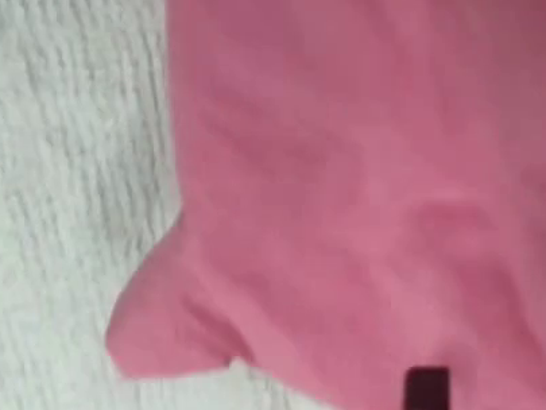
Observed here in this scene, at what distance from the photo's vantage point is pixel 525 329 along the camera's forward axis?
251 millimetres

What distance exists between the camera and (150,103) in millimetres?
285

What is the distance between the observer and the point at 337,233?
26.1 centimetres

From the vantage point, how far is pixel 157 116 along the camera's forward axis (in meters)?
0.286

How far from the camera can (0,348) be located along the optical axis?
0.335m

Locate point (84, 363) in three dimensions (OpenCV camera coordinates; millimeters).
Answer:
(-59, 51, 328)

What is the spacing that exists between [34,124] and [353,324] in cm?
10.8

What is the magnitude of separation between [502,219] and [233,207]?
0.071m

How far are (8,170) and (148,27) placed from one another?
6.5cm

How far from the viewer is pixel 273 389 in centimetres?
31.2

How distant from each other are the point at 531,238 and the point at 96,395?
16.2 cm

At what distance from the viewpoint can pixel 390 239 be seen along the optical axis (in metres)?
0.256

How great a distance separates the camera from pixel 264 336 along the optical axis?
27.7 cm

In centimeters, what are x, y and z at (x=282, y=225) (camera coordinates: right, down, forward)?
(0.3, 0.6, 26.5)

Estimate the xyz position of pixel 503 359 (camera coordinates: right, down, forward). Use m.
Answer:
(0.061, 0.041, 0.254)

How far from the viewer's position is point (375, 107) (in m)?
0.243

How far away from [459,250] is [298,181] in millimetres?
45
